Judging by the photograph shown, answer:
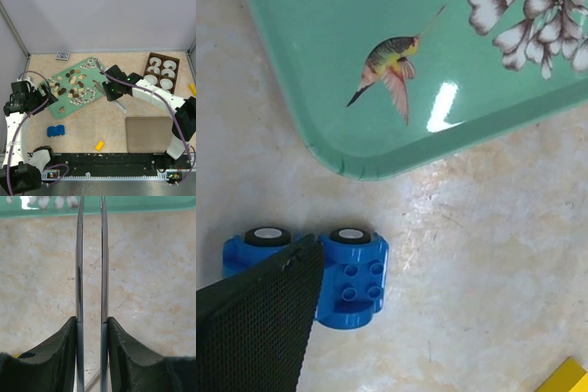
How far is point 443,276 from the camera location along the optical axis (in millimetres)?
353

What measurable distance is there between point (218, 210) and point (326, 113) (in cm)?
8.3

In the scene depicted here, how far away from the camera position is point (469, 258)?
355 millimetres

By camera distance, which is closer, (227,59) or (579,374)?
(227,59)

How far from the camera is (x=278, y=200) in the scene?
0.302 m

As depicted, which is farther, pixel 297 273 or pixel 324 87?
pixel 324 87

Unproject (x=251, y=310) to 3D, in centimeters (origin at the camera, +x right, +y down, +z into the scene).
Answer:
(-2.8, 2.3, 10.5)

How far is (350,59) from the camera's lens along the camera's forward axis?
285mm

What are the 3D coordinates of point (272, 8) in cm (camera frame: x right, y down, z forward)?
(-6.2, -10.0, 26.6)

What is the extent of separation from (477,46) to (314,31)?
0.101 m

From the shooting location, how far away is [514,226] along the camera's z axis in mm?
359

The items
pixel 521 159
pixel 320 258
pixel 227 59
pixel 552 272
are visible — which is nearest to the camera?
pixel 320 258

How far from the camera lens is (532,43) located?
314 millimetres

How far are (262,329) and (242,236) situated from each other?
0.654 ft

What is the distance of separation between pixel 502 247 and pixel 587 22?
17.4 centimetres

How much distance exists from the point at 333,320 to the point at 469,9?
0.685 ft

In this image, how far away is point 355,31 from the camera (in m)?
0.281

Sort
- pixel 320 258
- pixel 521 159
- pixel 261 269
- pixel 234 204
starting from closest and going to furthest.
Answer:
pixel 261 269
pixel 320 258
pixel 234 204
pixel 521 159

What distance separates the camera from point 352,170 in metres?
0.294

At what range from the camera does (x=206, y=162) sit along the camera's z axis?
0.284 metres

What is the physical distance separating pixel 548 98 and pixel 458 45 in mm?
77

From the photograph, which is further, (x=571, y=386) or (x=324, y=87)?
(x=571, y=386)

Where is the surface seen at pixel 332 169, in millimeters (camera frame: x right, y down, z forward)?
(-33, -16, 286)
